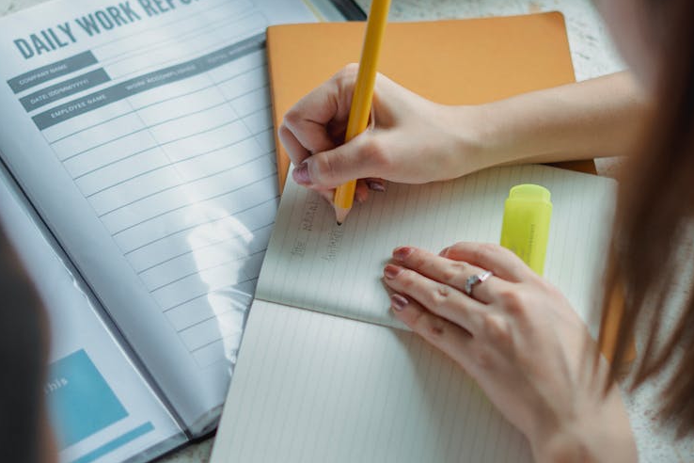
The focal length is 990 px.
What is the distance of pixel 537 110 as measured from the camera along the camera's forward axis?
0.76 metres

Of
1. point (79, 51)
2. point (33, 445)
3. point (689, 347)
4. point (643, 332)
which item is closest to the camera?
point (33, 445)

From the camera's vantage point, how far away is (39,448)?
389 mm

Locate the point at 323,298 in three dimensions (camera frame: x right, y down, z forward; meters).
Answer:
(-0.02, 0.05, 0.70)

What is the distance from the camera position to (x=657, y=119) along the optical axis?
47cm

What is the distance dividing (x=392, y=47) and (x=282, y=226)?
0.21 metres

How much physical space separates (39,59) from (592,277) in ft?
1.57

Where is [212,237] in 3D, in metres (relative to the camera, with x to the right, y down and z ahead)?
(-0.10, 0.00, 0.74)

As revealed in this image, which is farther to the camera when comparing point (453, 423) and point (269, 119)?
point (269, 119)

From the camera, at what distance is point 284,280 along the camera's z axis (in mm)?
708

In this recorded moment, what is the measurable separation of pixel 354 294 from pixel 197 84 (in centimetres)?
24

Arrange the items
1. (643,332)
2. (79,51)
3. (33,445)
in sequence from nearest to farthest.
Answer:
(33,445) < (643,332) < (79,51)

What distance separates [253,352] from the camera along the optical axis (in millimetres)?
678

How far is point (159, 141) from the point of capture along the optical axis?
0.79m

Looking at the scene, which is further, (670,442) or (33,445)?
(670,442)

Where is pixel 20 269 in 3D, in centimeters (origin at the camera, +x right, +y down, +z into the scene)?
(-13, 1, 38)

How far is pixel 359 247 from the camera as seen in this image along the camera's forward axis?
0.73 m

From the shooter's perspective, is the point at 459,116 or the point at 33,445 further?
the point at 459,116

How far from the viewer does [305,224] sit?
2.42ft

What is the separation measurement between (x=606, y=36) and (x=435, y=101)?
184 millimetres

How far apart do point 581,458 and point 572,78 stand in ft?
1.15

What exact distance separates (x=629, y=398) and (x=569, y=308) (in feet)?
0.25

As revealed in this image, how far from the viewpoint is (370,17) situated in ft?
2.21
